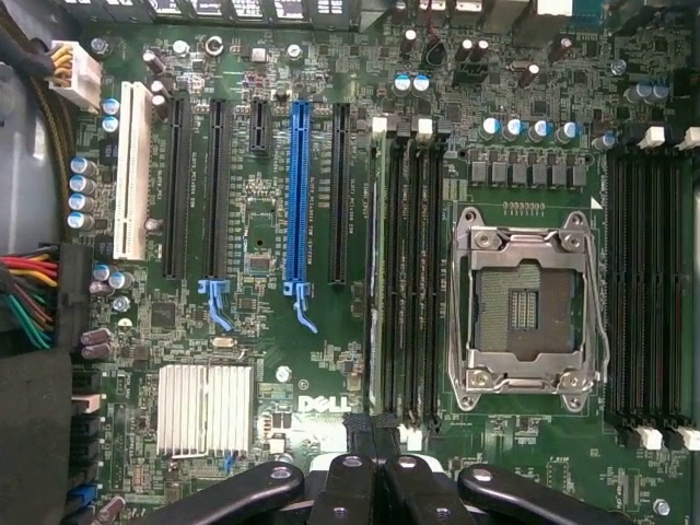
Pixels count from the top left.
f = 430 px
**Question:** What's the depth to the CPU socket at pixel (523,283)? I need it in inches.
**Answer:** Approximately 8.7 inches

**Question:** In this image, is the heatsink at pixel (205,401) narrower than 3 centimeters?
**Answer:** No

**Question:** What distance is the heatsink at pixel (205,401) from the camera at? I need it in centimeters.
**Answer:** Approximately 21.0 centimeters

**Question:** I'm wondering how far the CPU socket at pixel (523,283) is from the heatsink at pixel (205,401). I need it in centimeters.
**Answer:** Approximately 17.1 centimeters

